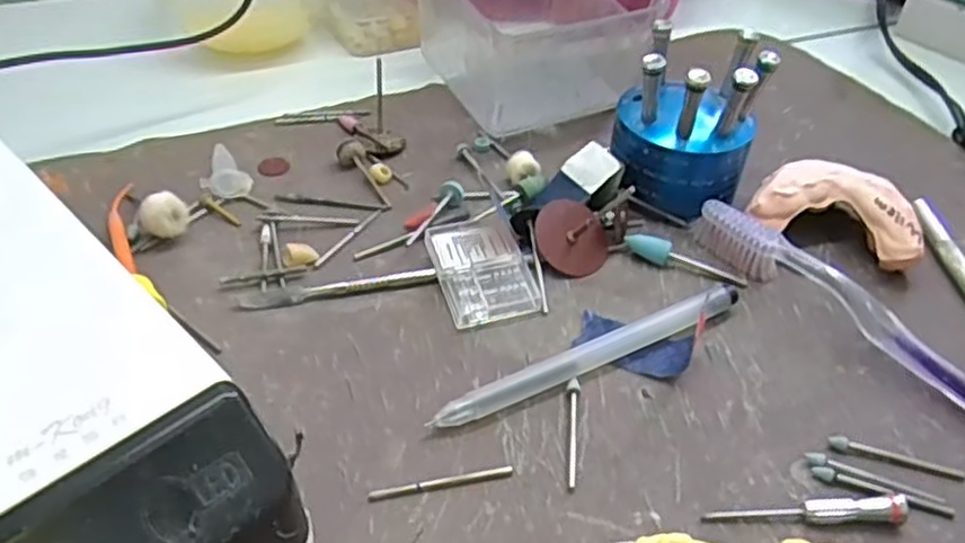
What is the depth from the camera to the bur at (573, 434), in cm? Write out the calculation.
Edges: (573, 377), (573, 490)
Physical span across the view ≈ 3.6 cm
Span in pixels = 490 − 377 = 113 px
Focal length ≈ 790 px
Distance from the camera = focal length × physical span ÷ span in pixels = 790 × 3.6 ÷ 113 = 25.2 cm
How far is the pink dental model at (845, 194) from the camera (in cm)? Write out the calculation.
Edges: (754, 193), (924, 254)
Physical span across the view ≈ 7.5 cm
Span in pixels = √((924 − 754)² + (254 − 193)²) = 181 px
Distance from the camera = focal length × physical span ÷ span in pixels = 790 × 7.5 ÷ 181 = 32.7 cm
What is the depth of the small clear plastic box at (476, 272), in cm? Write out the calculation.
Edges: (465, 221), (500, 321)
Physical span across the view ≈ 4.1 cm
Span in pixels = √((500 − 465)² + (321 − 221)²) = 106 px
Distance from the camera = focal length × physical span ÷ span in pixels = 790 × 4.1 ÷ 106 = 30.6 cm
